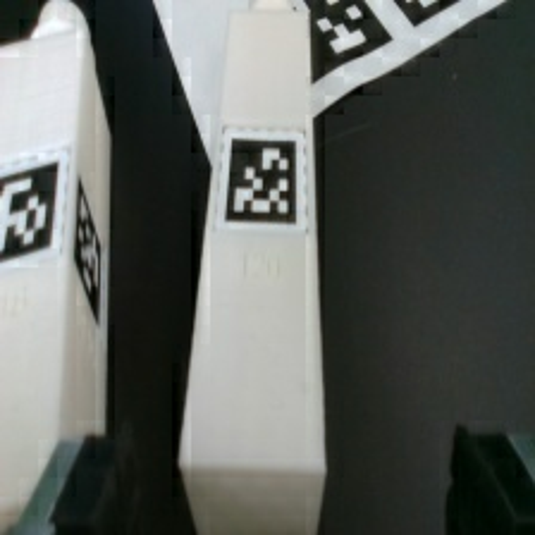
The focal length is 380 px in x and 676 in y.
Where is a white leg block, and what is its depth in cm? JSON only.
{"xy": [254, 445], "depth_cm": 7.9}
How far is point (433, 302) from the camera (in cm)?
13.0
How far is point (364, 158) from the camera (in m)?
0.157
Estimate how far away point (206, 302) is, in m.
0.093
